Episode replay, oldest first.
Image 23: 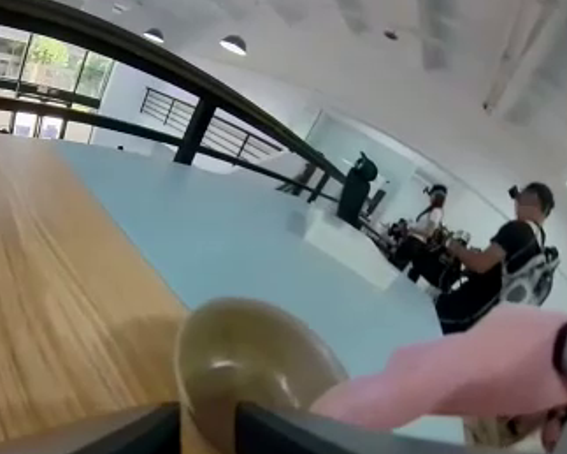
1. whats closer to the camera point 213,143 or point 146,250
Point 146,250
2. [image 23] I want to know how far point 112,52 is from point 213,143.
245.4 in
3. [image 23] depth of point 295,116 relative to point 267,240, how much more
205.7 in
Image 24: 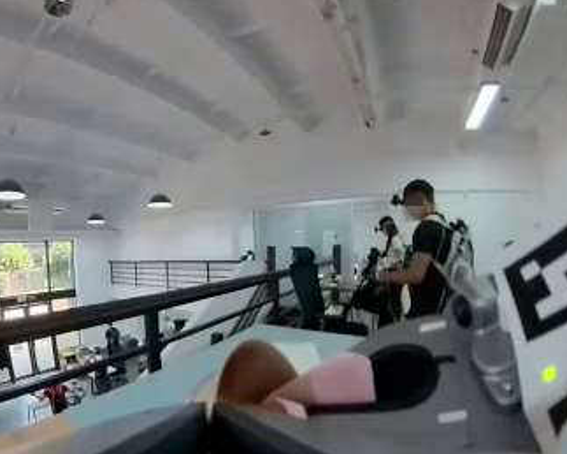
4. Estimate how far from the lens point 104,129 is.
167.6 in
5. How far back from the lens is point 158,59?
127.2 in
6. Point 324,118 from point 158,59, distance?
135.7 in
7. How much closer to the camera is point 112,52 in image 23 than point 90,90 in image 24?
110.8 in
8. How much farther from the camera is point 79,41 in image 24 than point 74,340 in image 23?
90.3 in
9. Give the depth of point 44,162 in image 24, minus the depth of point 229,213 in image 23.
160.5 in
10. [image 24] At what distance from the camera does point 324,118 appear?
221.3 in
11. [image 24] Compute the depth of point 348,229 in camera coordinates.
228.1 in
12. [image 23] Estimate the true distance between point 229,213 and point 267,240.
3.7 in
